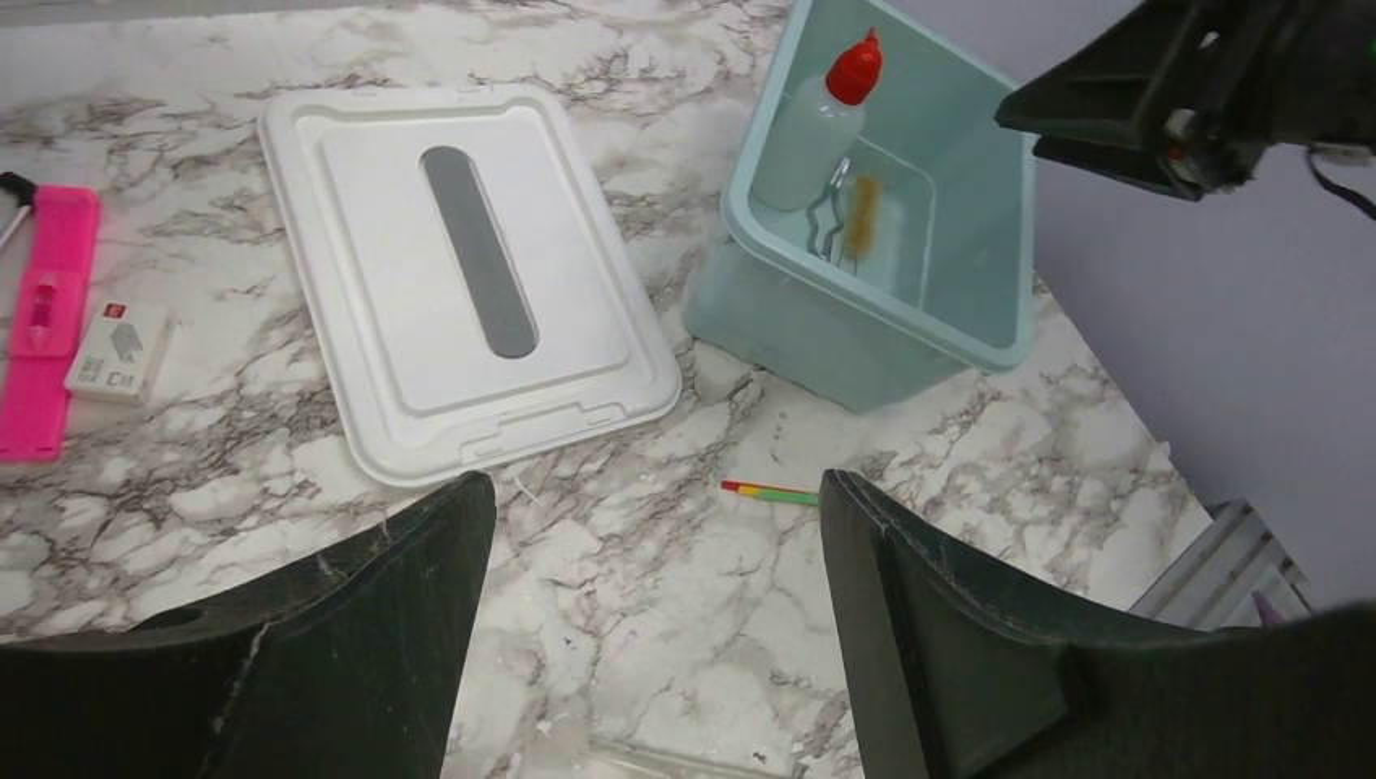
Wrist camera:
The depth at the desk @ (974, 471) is 575mm.
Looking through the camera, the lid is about 435mm away.
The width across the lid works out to 212mm.
